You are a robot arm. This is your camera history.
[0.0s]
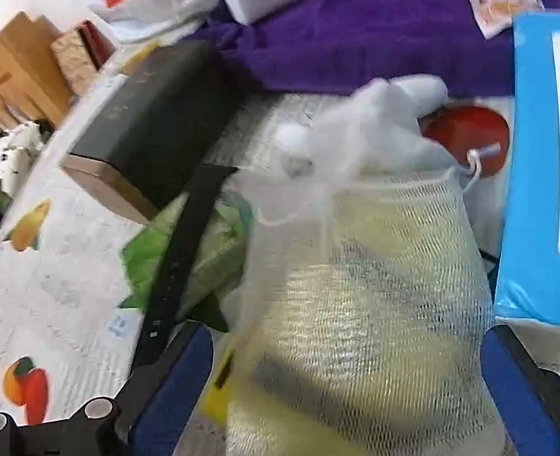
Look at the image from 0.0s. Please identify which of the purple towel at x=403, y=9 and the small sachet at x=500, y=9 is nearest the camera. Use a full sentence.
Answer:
In the comparison between the purple towel at x=403, y=9 and the small sachet at x=500, y=9, the closer to the camera is the small sachet.
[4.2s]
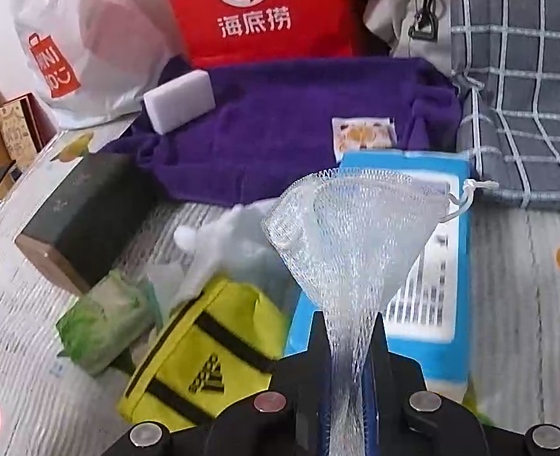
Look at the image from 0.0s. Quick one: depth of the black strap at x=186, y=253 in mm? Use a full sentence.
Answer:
In camera coordinates, the black strap at x=186, y=253 has a depth of 203 mm.
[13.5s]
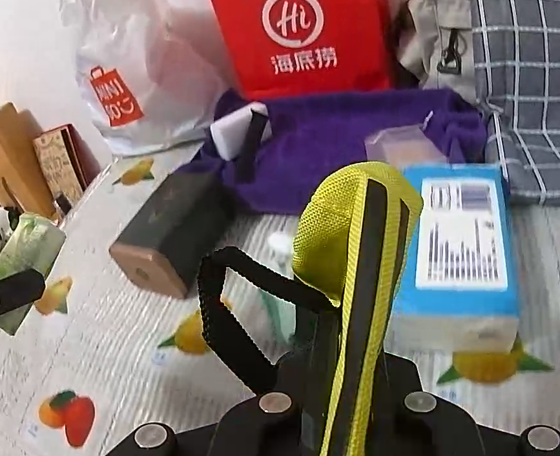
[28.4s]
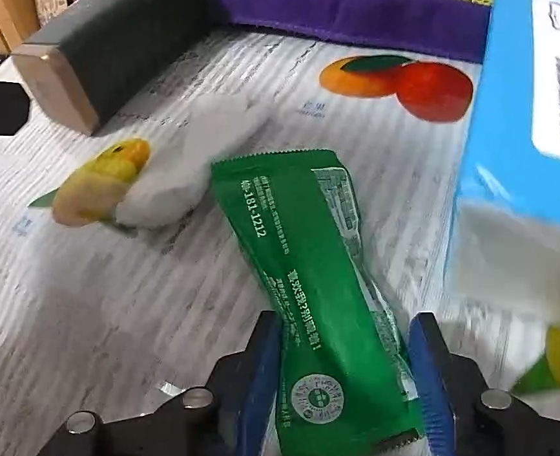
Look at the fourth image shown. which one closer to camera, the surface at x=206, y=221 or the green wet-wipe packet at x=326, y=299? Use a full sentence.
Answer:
Checking the surface at x=206, y=221 against the green wet-wipe packet at x=326, y=299, the one with less depth is the green wet-wipe packet at x=326, y=299.
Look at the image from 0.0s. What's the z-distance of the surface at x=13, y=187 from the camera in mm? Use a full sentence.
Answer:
Looking through the camera, the surface at x=13, y=187 is about 939 mm away.
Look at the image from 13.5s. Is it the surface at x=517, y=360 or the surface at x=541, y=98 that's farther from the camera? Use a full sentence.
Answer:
Comparing how far the surface at x=517, y=360 and the surface at x=541, y=98 are from the camera, the farther is the surface at x=541, y=98.
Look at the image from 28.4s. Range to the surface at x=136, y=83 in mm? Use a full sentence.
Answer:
Looking through the camera, the surface at x=136, y=83 is about 235 mm away.
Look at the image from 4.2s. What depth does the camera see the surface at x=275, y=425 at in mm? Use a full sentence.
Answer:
Measured from the camera, the surface at x=275, y=425 is 70 mm away.
